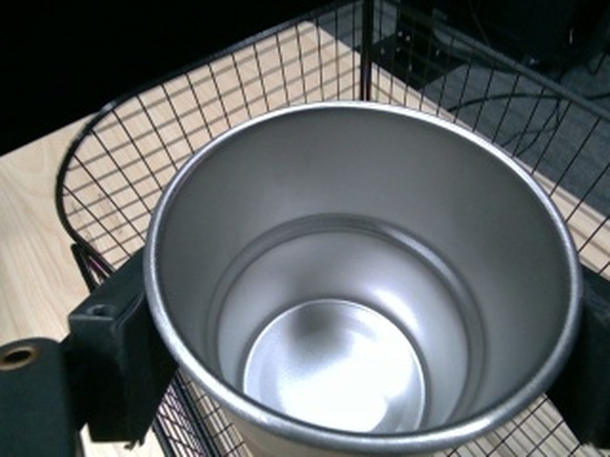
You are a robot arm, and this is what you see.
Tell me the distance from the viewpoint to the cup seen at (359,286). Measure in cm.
13.0

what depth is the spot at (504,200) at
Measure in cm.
8.6

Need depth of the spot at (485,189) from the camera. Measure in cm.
8.9

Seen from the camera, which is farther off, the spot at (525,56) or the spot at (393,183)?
spot at (525,56)

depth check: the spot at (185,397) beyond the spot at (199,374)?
Yep.

